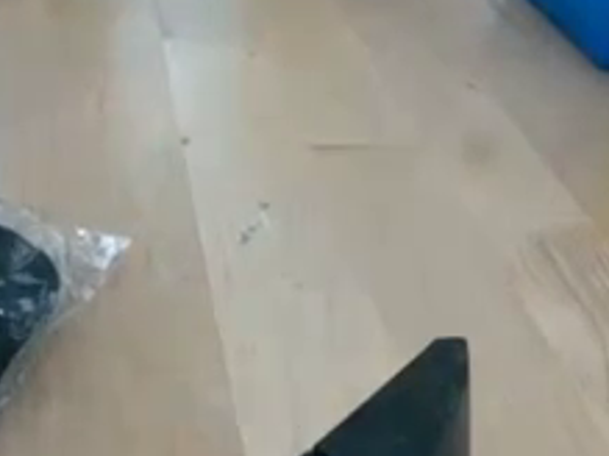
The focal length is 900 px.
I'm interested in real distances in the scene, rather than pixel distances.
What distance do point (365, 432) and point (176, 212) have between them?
0.23 metres

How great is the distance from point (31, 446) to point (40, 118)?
0.16 metres

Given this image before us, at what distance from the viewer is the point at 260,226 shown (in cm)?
30.3

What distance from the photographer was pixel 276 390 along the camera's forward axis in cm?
23.9

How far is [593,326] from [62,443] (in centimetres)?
14.9

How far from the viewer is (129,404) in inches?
9.21

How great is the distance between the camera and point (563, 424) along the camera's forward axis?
23.2 cm

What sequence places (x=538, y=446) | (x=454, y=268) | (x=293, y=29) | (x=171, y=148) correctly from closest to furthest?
(x=538, y=446)
(x=454, y=268)
(x=171, y=148)
(x=293, y=29)

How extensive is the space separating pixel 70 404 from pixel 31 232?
0.08 m

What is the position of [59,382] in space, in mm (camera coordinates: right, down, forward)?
(-59, 38, 241)

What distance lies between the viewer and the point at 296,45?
42.9 cm

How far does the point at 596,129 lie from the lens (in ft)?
1.26

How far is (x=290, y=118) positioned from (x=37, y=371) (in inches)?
6.29

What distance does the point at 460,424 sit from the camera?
0.09m

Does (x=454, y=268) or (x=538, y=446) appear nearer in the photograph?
(x=538, y=446)

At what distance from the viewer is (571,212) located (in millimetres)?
322

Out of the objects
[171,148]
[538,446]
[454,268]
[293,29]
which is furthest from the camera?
[293,29]

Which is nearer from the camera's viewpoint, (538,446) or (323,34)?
(538,446)

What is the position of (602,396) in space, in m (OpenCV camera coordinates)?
(0.081, 0.046, 0.242)

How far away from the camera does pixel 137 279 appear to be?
27.8 cm

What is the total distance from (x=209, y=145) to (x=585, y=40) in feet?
0.69

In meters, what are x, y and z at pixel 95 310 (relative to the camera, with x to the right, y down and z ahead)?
(-0.056, 0.023, 0.265)
